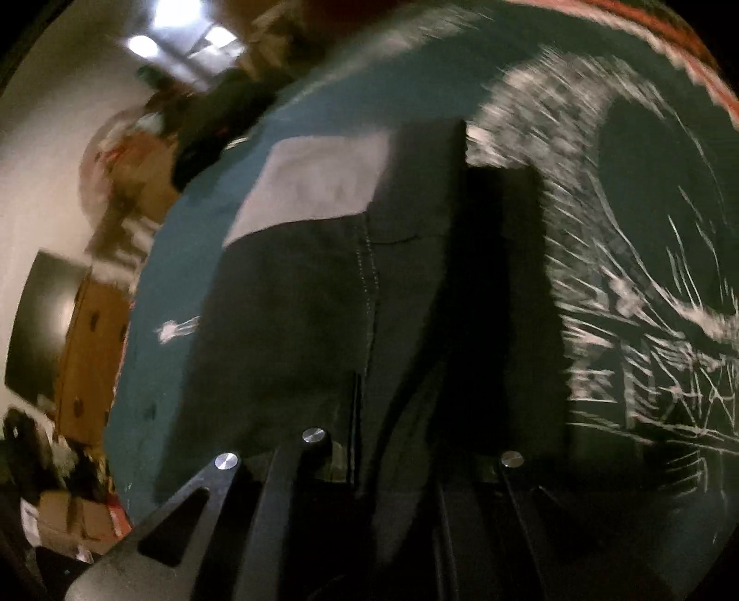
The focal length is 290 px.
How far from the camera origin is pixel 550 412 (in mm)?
105

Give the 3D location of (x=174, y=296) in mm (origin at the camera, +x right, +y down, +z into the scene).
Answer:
(-357, -24, 437)

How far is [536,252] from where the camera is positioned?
0.443 feet

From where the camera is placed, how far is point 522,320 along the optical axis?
0.127 metres

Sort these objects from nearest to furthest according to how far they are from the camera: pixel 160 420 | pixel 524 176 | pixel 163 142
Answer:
pixel 524 176 < pixel 160 420 < pixel 163 142

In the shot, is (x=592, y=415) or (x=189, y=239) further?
(x=189, y=239)

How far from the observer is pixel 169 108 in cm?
123.1

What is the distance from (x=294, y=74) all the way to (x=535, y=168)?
83.5 centimetres

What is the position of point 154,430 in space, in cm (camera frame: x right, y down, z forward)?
(-33.4, 18.8, 32.1)

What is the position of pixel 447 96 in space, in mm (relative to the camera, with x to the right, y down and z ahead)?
(80, -214, 219)

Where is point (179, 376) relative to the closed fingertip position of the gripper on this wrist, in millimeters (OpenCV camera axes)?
(-260, 55, 192)

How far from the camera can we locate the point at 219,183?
556 millimetres

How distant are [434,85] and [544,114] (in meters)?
0.159

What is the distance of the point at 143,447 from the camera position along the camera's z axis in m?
0.329

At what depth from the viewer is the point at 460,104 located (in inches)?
8.05

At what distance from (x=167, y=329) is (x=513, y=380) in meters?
0.509

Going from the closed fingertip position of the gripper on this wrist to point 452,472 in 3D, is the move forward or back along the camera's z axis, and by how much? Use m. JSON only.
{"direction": "back", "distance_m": 0.058}

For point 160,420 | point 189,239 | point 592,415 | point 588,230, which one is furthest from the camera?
point 189,239

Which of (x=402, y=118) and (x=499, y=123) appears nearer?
(x=499, y=123)

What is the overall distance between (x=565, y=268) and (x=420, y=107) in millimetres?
227

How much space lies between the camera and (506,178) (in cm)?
15.4

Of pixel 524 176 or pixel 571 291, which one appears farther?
pixel 524 176

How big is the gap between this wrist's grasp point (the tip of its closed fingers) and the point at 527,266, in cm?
10.3

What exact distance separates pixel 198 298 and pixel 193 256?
133 millimetres

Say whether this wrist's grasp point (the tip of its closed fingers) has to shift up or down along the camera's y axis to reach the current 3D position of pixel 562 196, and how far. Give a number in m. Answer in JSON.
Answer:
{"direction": "up", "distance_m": 0.102}

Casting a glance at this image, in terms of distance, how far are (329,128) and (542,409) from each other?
1.314 feet

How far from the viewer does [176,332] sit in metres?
0.376
